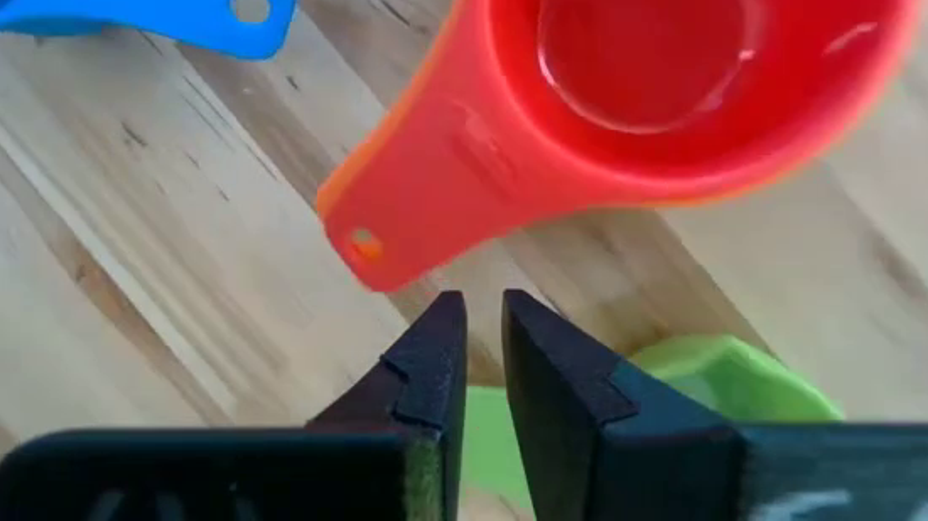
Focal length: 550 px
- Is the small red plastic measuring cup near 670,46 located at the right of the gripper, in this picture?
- yes
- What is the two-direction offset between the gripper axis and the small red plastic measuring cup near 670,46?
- 0.054m to the right, 0.048m up
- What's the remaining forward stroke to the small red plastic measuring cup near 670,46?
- ~0.061m
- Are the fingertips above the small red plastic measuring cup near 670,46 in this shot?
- no
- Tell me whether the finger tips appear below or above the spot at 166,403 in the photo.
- above
